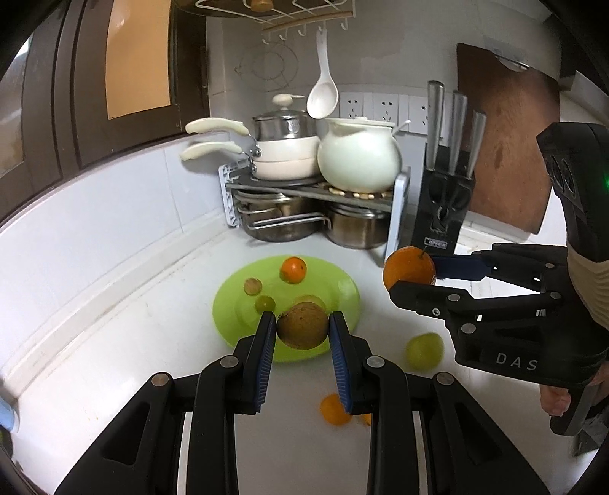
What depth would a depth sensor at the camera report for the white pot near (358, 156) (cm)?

33.7 cm

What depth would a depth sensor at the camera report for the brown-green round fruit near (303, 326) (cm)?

11.1 cm

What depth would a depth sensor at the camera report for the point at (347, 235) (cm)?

46.7 cm

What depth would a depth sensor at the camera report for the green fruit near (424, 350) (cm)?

22.2 cm

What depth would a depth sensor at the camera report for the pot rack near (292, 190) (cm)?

43.0 cm

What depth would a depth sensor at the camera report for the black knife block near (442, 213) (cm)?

32.8 cm

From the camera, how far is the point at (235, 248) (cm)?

50.3 cm

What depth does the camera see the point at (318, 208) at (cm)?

50.4 cm

